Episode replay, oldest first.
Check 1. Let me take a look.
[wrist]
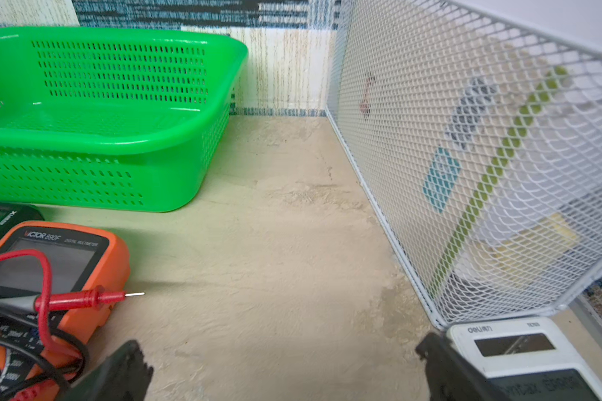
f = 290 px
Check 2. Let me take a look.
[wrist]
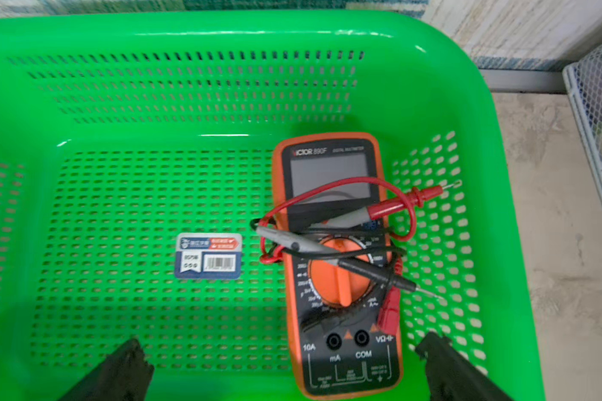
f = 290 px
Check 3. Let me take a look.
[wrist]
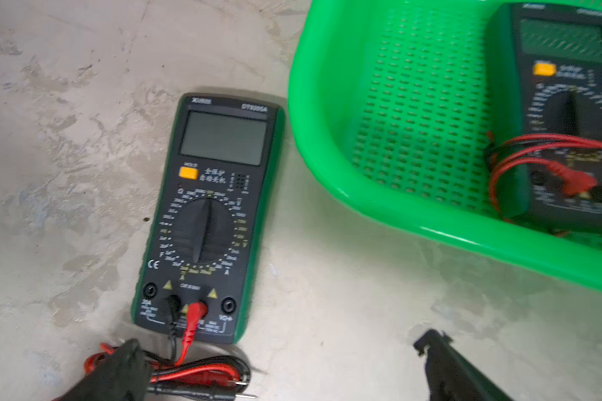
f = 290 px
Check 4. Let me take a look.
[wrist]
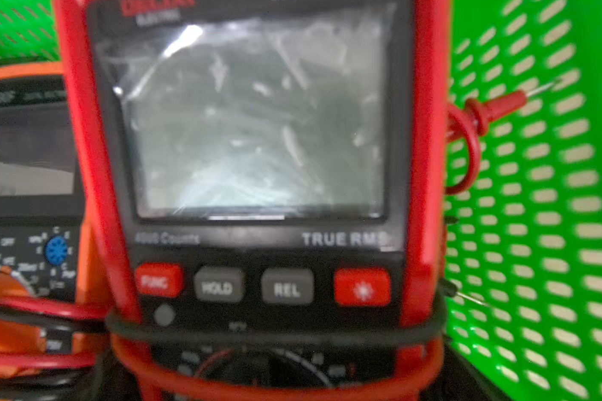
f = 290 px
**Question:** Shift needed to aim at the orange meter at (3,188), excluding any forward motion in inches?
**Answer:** left 4.0; up 1.7

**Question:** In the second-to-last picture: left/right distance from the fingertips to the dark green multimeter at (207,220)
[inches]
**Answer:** left 2.2

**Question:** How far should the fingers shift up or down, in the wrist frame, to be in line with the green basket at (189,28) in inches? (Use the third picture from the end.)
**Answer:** up 3.7

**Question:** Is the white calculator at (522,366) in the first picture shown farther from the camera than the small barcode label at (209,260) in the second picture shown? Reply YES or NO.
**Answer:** NO

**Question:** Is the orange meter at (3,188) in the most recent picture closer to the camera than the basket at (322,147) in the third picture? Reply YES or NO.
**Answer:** YES

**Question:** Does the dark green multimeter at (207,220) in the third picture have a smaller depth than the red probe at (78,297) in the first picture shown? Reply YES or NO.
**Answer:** NO

